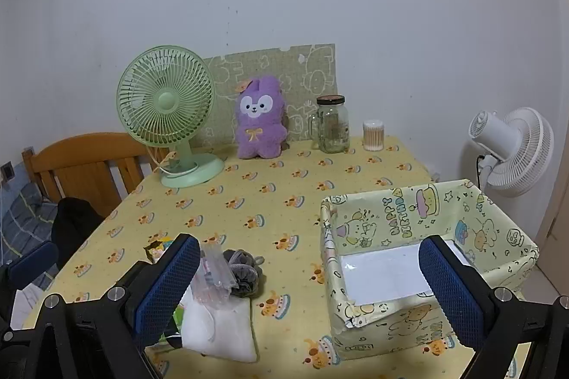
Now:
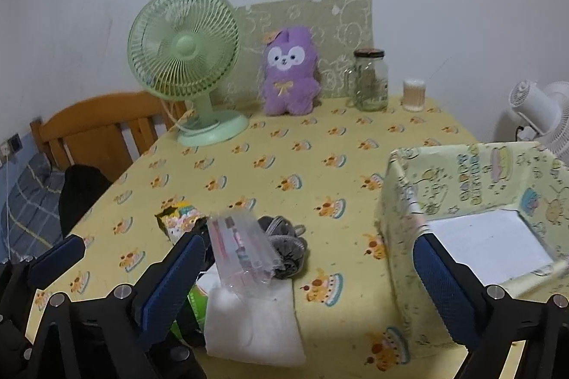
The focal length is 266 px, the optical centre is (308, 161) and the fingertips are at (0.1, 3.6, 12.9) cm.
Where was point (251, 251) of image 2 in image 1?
[215, 275]
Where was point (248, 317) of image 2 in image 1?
[213, 324]
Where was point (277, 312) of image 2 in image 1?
[235, 321]
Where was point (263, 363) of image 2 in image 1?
[224, 358]
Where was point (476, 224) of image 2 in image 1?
[409, 253]
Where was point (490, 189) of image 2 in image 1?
[419, 224]
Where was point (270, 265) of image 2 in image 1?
[228, 284]
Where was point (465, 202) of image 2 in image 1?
[397, 236]
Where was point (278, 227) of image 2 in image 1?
[238, 258]
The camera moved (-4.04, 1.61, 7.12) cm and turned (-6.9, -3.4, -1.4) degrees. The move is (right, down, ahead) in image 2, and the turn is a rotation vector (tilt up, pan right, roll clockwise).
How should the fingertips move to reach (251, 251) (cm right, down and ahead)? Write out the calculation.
Match in image 1: (215, 275)
Lens distortion: too large to triangulate
Estimated depth ~ 19.2 cm
Right of the camera ~ -4.4 cm
Down from the camera ~ 6.9 cm
From the fingertips = (right, down, depth) - fingertips = (-4.4, 6.9, 19.2) - (0.1, 3.6, 12.9) = (-4.5, 3.3, 6.3) cm
Is that point where the fingertips would close? no
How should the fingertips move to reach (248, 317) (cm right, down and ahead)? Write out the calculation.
Match in image 1: (213, 324)
Lens distortion: too large to triangulate
Estimated depth ~ 16.3 cm
Right of the camera ~ -4.3 cm
Down from the camera ~ 11.2 cm
From the fingertips = (right, down, depth) - fingertips = (-4.3, 11.2, 16.3) - (0.1, 3.6, 12.9) = (-4.4, 7.6, 3.4) cm
Is that point where the fingertips would close? no
